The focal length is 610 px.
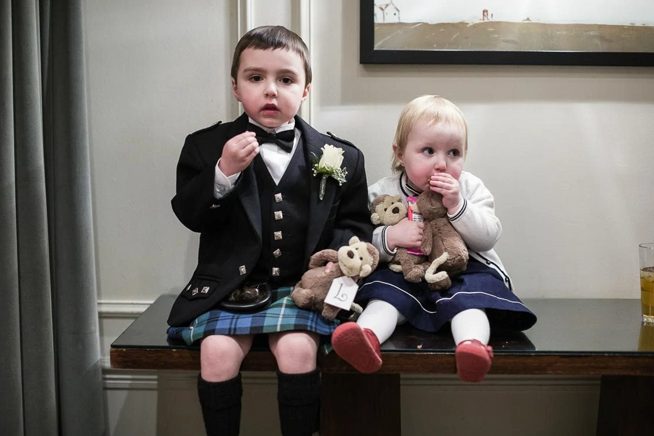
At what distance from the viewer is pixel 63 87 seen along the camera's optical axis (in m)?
1.70

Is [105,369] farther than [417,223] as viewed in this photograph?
Yes

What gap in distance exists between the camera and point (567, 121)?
1865 millimetres

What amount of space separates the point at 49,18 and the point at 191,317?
0.94 m

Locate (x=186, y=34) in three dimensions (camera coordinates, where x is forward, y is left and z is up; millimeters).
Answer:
(1815, 418, 546)

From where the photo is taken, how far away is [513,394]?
6.41ft

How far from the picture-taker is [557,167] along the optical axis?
6.17 ft

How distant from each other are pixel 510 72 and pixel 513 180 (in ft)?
1.07

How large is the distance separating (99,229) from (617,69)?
1656 mm

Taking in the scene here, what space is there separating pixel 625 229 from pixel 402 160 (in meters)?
0.81

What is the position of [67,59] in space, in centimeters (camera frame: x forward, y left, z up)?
(169, 72, 44)

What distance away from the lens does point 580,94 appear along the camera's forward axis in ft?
6.09

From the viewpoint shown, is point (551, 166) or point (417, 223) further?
point (551, 166)

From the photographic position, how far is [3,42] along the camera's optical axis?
1596mm

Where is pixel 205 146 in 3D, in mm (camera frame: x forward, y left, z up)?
(1547, 308, 180)

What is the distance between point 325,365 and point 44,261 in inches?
33.7

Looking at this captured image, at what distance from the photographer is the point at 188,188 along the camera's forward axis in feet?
4.76

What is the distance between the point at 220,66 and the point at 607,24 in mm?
1152

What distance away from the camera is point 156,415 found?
1.96m

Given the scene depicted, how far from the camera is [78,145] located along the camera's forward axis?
172cm
